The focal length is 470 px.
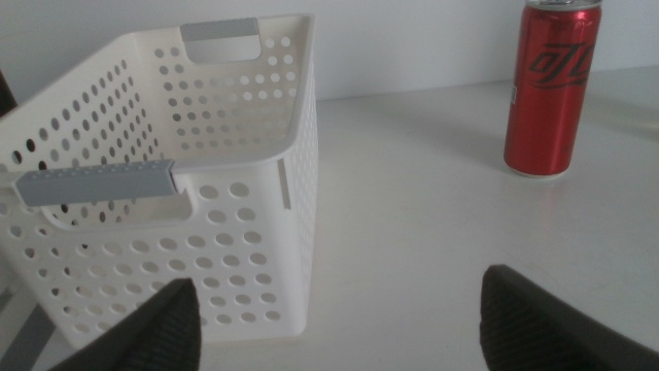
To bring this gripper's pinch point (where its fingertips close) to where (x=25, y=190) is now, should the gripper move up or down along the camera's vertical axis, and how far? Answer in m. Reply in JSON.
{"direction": "up", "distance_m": 0.029}

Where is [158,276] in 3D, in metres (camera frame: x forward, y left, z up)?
(0.268, 0.098, -0.052)

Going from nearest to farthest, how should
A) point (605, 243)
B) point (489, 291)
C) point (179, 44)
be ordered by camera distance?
point (489, 291), point (605, 243), point (179, 44)

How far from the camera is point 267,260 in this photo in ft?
0.868

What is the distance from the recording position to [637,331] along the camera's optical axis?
0.890 feet

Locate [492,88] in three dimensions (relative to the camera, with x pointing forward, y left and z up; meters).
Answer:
(0.603, -0.210, 0.125)

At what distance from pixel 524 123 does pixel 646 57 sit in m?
0.347

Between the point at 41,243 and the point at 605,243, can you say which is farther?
the point at 605,243

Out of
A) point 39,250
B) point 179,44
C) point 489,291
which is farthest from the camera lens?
point 179,44

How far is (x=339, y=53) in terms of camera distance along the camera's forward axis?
593 mm

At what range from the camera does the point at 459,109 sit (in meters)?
0.559

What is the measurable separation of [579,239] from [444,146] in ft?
0.573

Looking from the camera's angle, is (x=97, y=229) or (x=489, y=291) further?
(x=97, y=229)

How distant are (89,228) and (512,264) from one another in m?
0.269

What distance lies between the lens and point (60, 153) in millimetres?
314

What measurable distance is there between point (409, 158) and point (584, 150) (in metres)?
0.166

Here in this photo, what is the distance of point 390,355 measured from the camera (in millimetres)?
277

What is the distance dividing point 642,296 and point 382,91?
403 millimetres

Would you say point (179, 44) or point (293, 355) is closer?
point (293, 355)

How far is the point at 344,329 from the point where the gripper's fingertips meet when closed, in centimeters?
18.8

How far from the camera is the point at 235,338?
11.86 inches

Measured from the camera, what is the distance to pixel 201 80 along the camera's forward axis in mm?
452

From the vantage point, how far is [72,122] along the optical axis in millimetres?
331

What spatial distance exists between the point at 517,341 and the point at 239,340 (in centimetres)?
23.3

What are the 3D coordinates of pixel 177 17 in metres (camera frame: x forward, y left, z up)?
(0.557, 0.180, 0.200)

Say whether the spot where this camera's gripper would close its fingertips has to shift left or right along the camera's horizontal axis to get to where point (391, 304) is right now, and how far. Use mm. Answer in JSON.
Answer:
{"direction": "right", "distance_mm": 37}

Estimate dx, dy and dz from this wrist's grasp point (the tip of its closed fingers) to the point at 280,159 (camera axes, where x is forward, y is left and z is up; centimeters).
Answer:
(10.2, 2.7, 4.3)
